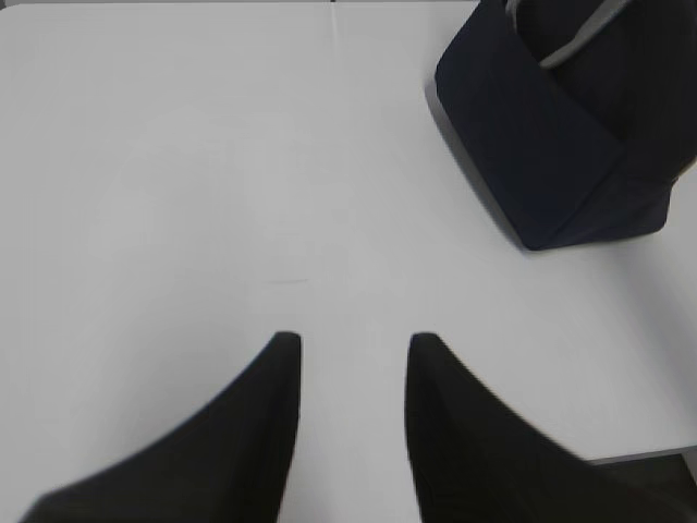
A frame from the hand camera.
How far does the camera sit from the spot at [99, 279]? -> 16.5 inches
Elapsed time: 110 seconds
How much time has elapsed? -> 110 seconds have elapsed.
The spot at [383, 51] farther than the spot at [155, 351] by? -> 10.1 inches
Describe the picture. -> A dark fabric bag-like item sits at the upper right of a mostly bare white table, with two black gripper fingers at the bottom edge.
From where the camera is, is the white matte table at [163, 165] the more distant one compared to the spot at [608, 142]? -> Yes
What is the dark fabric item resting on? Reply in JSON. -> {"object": "dark fabric item", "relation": "on", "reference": "white table"}
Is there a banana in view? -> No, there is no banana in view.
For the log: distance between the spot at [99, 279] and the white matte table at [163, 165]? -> 5.2 inches
